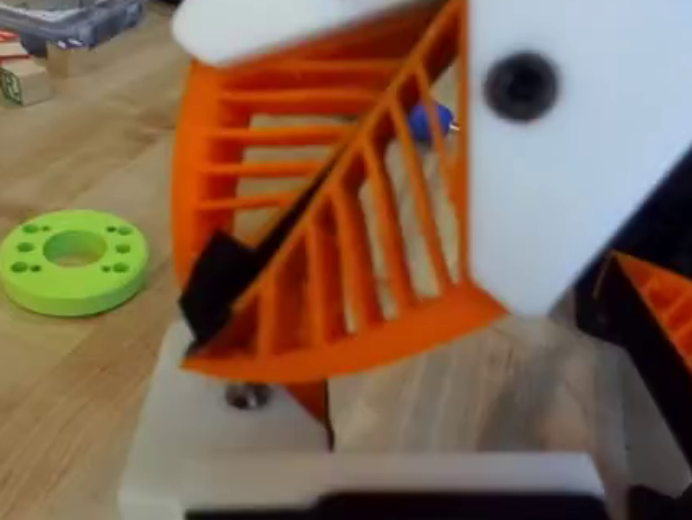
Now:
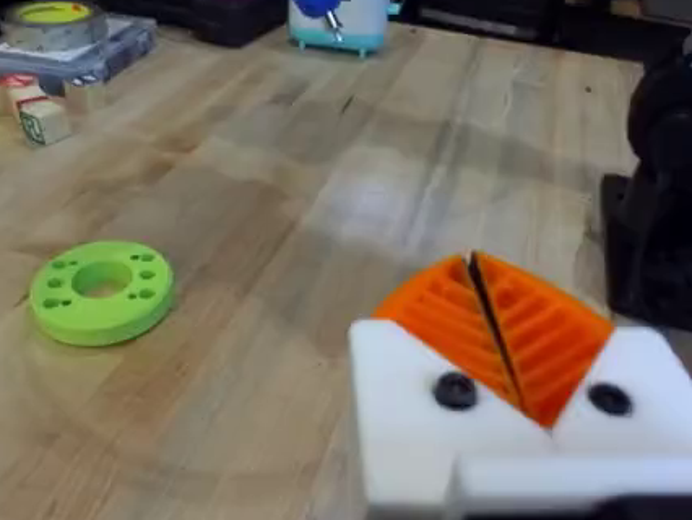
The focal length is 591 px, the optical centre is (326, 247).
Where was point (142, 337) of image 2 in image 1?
[111, 311]
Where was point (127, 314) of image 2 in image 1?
[99, 286]
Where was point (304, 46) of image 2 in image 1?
hidden
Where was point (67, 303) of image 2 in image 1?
[36, 269]
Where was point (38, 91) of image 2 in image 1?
[19, 49]
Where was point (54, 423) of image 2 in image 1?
[13, 391]
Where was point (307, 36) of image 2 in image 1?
hidden
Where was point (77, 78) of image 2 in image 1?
[61, 41]
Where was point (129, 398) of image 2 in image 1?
[94, 373]
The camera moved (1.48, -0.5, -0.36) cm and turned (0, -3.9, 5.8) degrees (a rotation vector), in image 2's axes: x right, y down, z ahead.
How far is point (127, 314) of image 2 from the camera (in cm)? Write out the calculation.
Same point in image 1: (99, 286)
Lens distortion: small
Corrected for the turn = (99, 286) rotated by (0, 3.9, -5.8) degrees = (149, 305)
Parallax in x = 149 - 127 = 22 px
Pixels from centre = 149 - 326 = -177 px
Depth = (focal length * move right - pixels from centre * move ahead) / parallax = (591 * 1.48 - (-177) * (-0.36)) / 22 = (874.68 - 63.72) / 22 = 810.96 / 22 = 36.9 cm
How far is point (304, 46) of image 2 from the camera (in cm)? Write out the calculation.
Same point in image 1: hidden, so can't triangulate
Estimated depth: about 82.3 cm
